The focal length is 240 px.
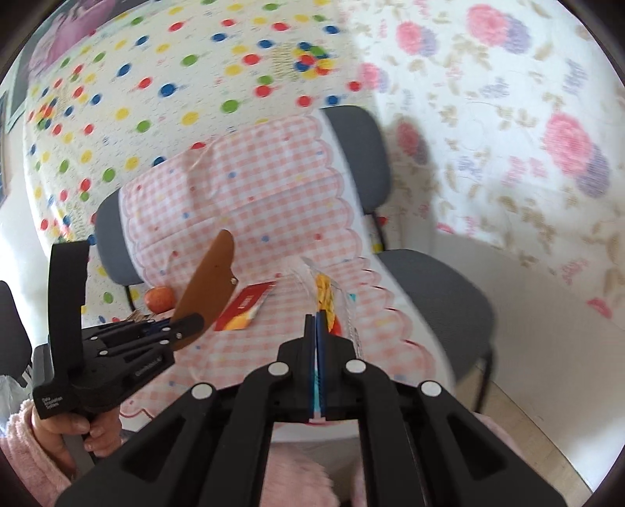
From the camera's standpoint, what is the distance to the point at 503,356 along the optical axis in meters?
0.47

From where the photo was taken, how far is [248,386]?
6.3 centimetres

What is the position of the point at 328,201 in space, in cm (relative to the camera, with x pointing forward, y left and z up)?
(50.5, -3.6, 13.4)

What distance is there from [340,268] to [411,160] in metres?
0.44

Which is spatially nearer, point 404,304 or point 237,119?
point 404,304

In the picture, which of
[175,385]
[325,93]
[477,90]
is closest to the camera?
[175,385]

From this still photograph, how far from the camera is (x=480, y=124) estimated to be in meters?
0.35

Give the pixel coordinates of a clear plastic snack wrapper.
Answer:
(328, 300)

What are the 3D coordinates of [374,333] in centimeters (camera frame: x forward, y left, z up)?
(29.2, -8.1, -9.0)

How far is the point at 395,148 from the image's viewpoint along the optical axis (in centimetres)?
69.7

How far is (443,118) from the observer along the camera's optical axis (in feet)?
1.47

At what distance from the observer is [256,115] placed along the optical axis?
1.907ft

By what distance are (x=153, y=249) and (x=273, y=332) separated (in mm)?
393

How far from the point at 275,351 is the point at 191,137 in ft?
1.99

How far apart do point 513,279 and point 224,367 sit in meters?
0.61

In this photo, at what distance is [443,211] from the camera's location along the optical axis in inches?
23.66

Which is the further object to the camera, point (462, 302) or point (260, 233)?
point (260, 233)

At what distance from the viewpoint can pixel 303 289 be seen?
0.45m
